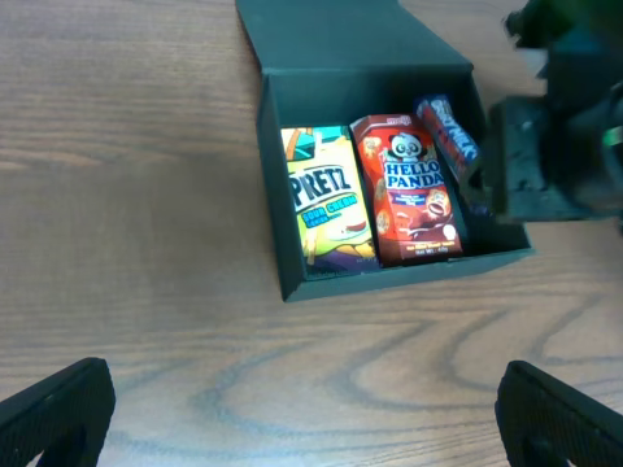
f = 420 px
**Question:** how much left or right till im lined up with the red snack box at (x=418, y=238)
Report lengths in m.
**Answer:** Right: 0.100 m.

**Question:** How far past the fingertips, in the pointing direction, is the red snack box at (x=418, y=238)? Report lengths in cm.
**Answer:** 25.3 cm.

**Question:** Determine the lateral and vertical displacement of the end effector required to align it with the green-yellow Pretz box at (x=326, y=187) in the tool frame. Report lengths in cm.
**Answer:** Right: 2.1 cm, then down: 5.6 cm.

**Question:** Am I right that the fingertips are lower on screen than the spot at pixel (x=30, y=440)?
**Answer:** No.

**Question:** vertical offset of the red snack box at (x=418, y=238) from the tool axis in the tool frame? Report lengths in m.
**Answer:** Down: 0.090 m.

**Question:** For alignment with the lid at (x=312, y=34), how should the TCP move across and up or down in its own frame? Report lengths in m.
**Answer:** Right: 0.009 m, then up: 0.067 m.

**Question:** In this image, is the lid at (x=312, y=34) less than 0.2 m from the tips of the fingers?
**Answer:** No.

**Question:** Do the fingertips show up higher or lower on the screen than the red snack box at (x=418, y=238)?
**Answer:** Lower.

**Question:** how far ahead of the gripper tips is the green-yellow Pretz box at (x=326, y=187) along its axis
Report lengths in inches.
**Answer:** 11.3 in.

